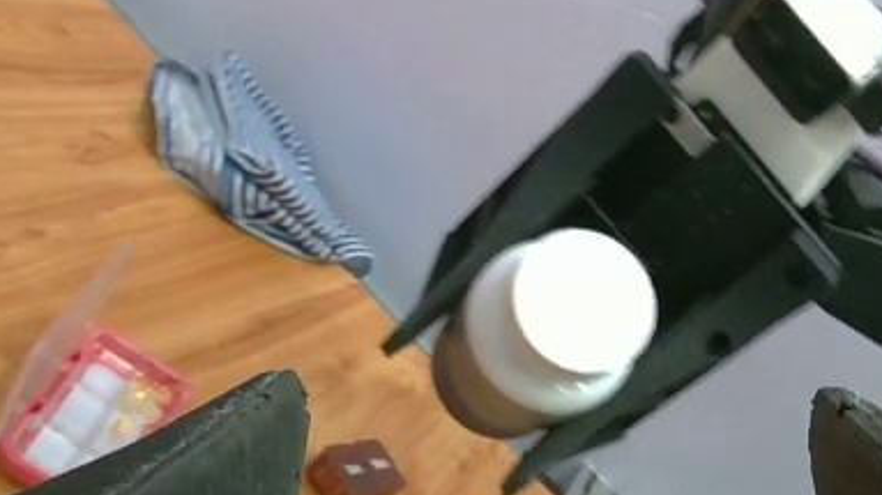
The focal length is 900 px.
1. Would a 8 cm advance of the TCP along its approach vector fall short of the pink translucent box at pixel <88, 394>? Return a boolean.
true
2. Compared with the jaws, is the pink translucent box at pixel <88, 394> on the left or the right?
left
